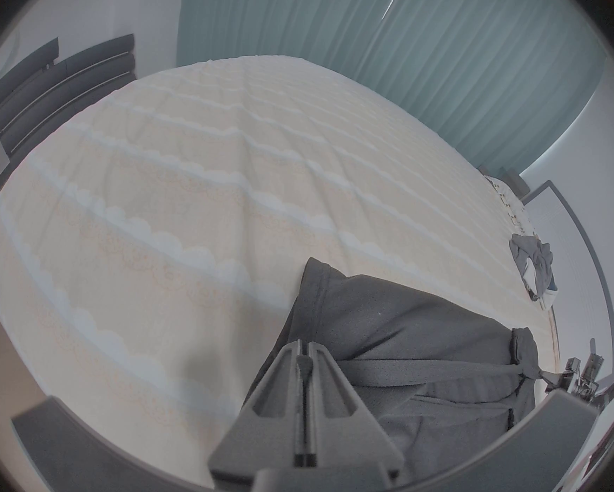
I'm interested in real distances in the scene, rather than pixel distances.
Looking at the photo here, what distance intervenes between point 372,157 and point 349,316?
26.6 centimetres

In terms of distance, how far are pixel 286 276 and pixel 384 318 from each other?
8.4 cm

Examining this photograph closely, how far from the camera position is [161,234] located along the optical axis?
11.1 cm

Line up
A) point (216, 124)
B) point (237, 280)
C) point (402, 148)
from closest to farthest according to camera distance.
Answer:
point (237, 280) < point (216, 124) < point (402, 148)

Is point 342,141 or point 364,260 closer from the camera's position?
point 364,260

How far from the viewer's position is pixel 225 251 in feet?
0.400

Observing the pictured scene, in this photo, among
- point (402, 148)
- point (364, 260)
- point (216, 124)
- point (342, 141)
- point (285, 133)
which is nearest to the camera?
point (364, 260)

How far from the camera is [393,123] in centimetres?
49.7

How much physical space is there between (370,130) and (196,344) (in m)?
0.466

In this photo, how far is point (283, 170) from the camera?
0.607ft

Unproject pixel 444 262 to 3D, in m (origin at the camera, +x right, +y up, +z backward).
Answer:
(0.191, -0.021, -0.216)

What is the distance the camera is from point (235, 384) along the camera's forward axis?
0.280ft

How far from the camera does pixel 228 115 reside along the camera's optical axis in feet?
0.700

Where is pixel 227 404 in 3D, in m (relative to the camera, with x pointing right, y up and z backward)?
(-0.046, -0.091, -0.078)

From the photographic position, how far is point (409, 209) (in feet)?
0.791

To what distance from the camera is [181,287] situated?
10.1 cm

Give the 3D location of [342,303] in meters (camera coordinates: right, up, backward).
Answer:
(0.026, -0.041, -0.127)

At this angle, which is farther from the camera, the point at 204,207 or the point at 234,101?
the point at 234,101

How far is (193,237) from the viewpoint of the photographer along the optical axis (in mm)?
119

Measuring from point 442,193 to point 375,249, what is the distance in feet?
0.997

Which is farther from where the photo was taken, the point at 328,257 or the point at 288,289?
the point at 328,257

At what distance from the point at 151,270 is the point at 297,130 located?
0.253m

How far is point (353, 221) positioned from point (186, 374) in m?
0.186
